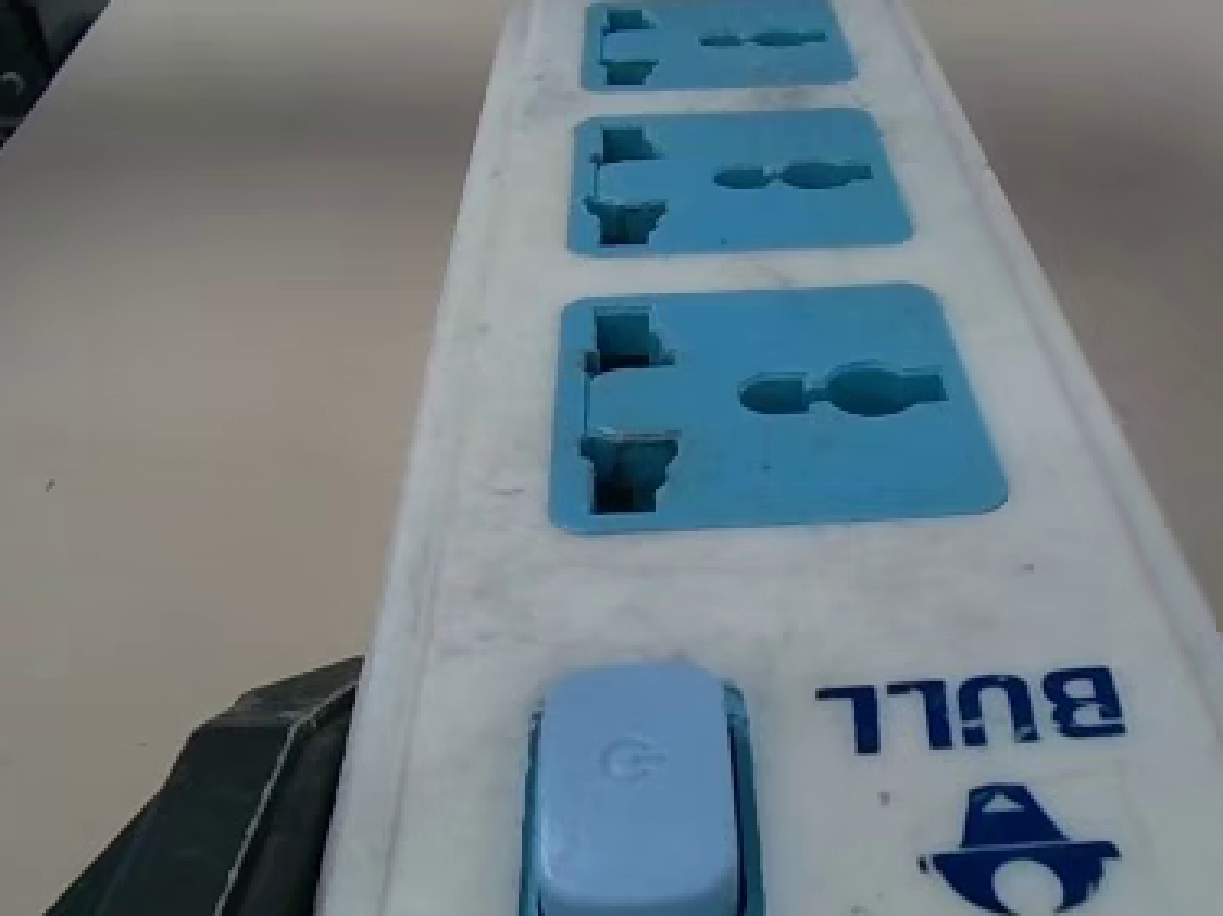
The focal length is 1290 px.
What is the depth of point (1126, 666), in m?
0.074
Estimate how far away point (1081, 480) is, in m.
0.089
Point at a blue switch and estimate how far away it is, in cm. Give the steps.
Pixel: (634, 790)
Opposite edges: (529, 811), (738, 811)
Apparent size = 738 - 529 = 209 px
True size ≈ 1.1 cm
Depth = focal length * true size / apparent size = 1290 * 1.1 / 209 = 6.8 cm
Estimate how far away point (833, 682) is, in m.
0.074
